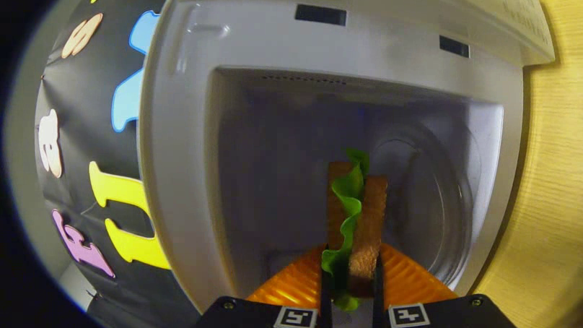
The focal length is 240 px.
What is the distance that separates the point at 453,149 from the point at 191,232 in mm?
186

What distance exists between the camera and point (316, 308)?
77 millimetres

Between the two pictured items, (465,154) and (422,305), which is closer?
(422,305)

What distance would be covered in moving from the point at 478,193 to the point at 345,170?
0.103 meters

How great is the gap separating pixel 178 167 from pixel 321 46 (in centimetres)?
8.2

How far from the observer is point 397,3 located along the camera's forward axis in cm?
6.7

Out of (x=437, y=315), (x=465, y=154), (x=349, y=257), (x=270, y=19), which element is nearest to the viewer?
(x=437, y=315)

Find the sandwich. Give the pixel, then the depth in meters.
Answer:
(355, 224), 0.113 meters

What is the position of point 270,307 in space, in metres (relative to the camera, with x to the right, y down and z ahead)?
(-0.012, 0.061, 0.073)

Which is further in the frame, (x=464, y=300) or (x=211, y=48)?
(x=211, y=48)

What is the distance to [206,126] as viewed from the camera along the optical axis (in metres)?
0.092

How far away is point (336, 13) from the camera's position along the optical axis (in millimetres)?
79

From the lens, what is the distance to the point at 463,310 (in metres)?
0.049

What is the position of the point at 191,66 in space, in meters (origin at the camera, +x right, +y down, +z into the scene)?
(-0.043, -0.042, 0.080)

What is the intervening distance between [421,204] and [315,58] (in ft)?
0.579

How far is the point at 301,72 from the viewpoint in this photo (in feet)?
0.297

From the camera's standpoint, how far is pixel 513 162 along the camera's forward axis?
0.108 m

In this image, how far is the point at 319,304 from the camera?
7.9 centimetres
